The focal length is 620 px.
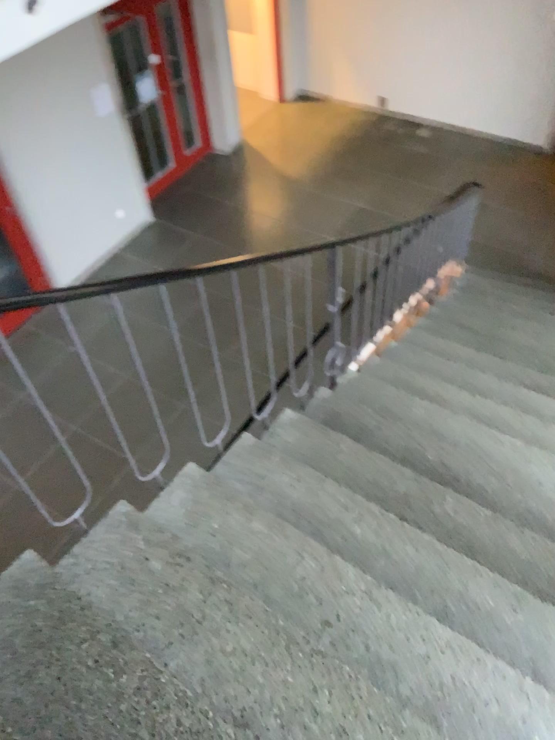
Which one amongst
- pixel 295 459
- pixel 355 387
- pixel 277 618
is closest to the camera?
pixel 277 618

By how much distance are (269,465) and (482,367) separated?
6.58 ft

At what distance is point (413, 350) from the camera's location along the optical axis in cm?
384

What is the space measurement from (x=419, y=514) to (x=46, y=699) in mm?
1450

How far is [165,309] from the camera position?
5.70ft

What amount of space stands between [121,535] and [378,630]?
0.81 metres

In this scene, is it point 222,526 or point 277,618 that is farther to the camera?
point 222,526

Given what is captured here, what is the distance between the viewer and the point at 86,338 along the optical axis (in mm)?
1551

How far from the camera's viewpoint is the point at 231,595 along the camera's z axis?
1.76 m

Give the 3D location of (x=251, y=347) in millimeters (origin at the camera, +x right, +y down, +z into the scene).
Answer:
(-89, -56, 2234)

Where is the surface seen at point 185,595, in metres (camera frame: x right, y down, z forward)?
(-0.26, 0.66, 1.74)

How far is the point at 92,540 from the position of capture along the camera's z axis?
1847 millimetres

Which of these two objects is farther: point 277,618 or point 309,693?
point 277,618

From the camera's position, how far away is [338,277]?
8.96 feet

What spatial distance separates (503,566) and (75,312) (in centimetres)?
169

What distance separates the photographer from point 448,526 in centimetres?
234

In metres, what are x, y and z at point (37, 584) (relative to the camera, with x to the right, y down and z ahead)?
(-0.63, 0.59, 1.64)

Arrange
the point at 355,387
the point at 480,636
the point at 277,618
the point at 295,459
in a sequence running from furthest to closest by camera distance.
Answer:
the point at 355,387 > the point at 295,459 > the point at 480,636 > the point at 277,618

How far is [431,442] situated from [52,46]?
2174 mm

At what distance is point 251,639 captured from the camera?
1.66 meters

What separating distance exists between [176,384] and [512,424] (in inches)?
79.0

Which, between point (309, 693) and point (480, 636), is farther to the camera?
point (480, 636)

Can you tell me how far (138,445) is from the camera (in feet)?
6.31
